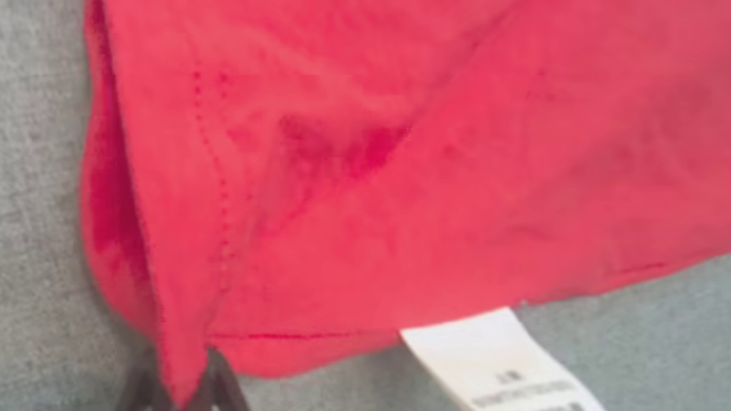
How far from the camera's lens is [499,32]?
0.505 ft

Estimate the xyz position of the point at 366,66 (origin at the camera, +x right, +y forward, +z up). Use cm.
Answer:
(0.0, 13.1, 2.6)

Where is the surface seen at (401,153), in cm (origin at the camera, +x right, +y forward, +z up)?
(0.7, 13.3, 1.0)

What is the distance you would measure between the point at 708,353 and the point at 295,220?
141 millimetres

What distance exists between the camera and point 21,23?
10.2cm

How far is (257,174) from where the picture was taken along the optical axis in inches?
4.22

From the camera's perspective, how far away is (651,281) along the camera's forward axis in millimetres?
189

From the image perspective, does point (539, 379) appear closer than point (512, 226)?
Yes

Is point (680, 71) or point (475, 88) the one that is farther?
point (680, 71)

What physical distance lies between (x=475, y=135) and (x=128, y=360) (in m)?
0.083

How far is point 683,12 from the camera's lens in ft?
0.603

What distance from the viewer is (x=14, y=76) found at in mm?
99

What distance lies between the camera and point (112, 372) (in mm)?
101

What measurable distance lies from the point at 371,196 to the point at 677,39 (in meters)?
0.096

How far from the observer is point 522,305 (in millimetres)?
159

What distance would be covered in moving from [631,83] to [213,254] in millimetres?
111

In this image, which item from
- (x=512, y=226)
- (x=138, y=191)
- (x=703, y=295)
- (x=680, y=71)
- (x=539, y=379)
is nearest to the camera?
(x=138, y=191)

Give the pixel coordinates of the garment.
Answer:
(405,110)
